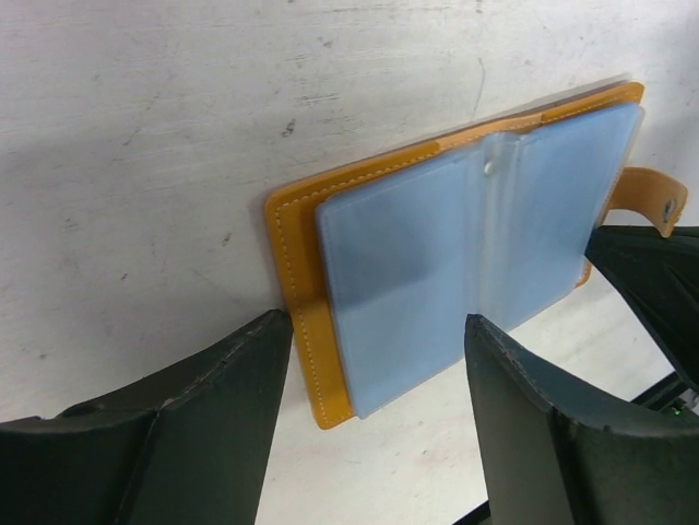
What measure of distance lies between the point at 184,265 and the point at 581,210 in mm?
162

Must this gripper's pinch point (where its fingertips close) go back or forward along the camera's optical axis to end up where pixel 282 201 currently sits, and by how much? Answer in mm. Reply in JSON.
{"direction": "back", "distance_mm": 19}

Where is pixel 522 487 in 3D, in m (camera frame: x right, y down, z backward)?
(0.030, 0.039, -0.079)

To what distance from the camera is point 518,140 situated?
0.16m

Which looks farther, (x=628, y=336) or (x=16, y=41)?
(x=628, y=336)

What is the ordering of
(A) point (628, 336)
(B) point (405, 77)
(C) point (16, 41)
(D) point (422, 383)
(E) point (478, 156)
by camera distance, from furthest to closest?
(A) point (628, 336), (D) point (422, 383), (E) point (478, 156), (B) point (405, 77), (C) point (16, 41)

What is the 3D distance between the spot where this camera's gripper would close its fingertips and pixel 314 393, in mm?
44

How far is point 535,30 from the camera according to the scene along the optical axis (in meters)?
0.15

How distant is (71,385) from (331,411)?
0.291ft

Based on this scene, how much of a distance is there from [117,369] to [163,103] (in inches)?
2.88

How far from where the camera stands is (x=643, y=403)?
42.2 cm

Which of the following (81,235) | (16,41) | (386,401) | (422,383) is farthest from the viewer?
(422,383)

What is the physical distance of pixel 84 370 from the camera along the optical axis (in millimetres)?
130

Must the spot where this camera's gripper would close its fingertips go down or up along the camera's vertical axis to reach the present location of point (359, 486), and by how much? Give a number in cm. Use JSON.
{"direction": "down", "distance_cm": 9.1}

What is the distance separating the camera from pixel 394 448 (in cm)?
23.0

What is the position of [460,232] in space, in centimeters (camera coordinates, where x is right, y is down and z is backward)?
(4.0, -1.1, -16.7)

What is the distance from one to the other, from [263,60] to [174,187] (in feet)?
0.12

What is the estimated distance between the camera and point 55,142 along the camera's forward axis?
0.335 ft

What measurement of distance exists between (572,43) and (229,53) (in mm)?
120

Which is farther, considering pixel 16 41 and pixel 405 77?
pixel 405 77

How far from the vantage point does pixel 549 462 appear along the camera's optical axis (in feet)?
0.21

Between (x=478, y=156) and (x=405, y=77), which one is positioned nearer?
(x=405, y=77)

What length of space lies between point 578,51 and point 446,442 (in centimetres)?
19.9

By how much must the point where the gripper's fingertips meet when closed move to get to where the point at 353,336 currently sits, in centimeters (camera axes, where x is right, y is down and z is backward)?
(-0.7, 0.6, -1.3)

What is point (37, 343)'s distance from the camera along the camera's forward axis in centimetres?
12.0

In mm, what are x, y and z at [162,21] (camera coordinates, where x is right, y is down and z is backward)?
(-38, -49, -100)

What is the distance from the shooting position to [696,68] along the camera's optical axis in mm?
204
